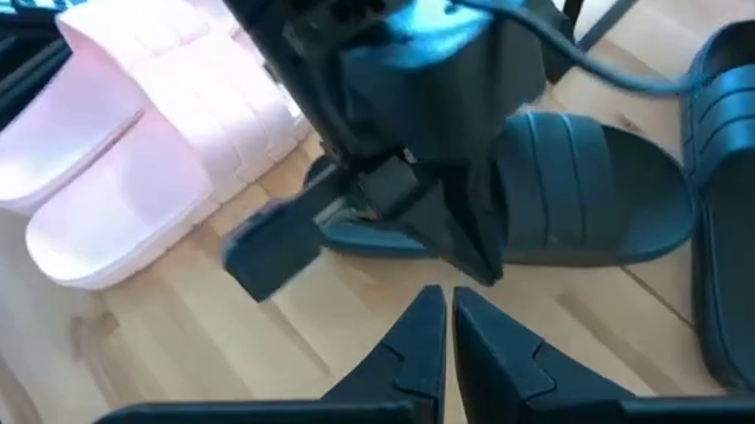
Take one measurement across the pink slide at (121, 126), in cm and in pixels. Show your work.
True span: about 19.5 cm
Opposite edges: (17, 209), (231, 39)
Apparent span = sqrt((231 - 17)^2 + (209 - 39)^2) = 273 px
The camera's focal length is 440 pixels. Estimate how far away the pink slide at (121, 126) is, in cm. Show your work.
Distance = focal length * true span / apparent span = 440 * 19.5 / 273 = 31.4 cm
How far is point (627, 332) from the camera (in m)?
0.27
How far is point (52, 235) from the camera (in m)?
0.30
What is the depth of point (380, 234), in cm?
27.5
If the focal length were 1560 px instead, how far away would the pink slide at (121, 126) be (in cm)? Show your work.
Distance = focal length * true span / apparent span = 1560 * 19.5 / 273 = 111.4 cm
